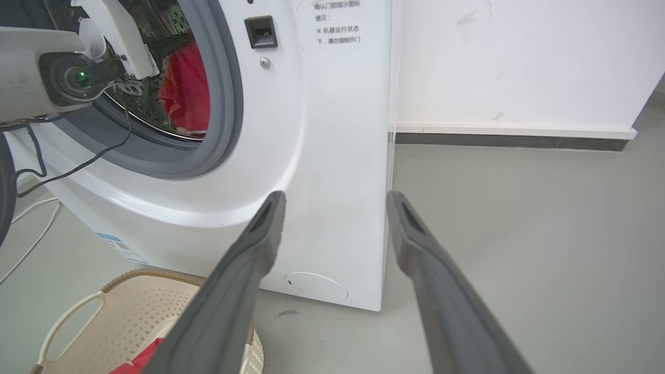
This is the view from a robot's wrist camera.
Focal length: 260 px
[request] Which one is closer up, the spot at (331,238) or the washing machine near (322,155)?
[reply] the washing machine near (322,155)
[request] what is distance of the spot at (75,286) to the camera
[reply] approximately 61.7 cm
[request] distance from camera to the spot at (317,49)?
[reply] approximately 17.8 cm
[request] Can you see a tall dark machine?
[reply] nope
